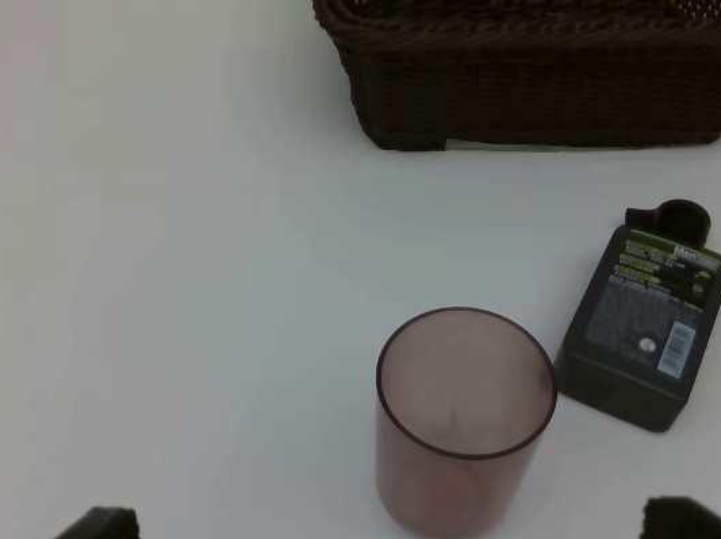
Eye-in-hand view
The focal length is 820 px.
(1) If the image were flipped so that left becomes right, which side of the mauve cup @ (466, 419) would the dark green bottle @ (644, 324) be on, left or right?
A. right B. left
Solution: B.
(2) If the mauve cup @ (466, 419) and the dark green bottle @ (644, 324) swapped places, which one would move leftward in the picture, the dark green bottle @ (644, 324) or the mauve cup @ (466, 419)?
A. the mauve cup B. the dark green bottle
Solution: B.
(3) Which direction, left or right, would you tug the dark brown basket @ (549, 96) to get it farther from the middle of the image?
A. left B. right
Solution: B.
